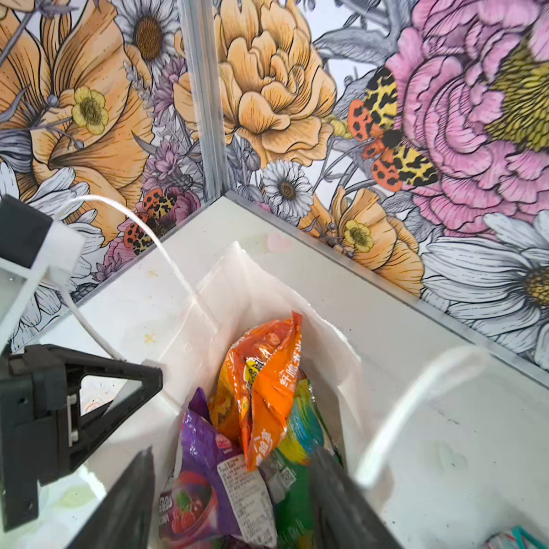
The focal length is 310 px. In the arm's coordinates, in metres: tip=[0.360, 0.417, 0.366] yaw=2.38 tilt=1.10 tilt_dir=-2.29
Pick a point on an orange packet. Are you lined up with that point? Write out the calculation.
Orange packet: at (264, 376)
Where the gripper would land, going straight down: (246, 505)
Error right in the image ~ 0.018 m
Error up in the image ~ 0.081 m
Image right, in the arm's axes = (cos(yaw), sin(yaw)) = (cos(2.38), sin(2.38)) = (-0.724, 0.690)
Image up, in the arm's axes = (-sin(yaw), cos(yaw)) = (-0.690, -0.724)
Move = error right * image right + error up * image up = 0.018 * (-0.724, 0.690) + 0.081 * (-0.690, -0.724) = (-0.069, -0.046) m
New position = tip + move = (0.360, 0.417) + (-0.069, -0.046) = (0.291, 0.371) m
Length of the move = sqrt((-0.069)**2 + (-0.046)**2) = 0.083 m
Lined up (within 0.02 m)? 0.083 >= 0.02, so no
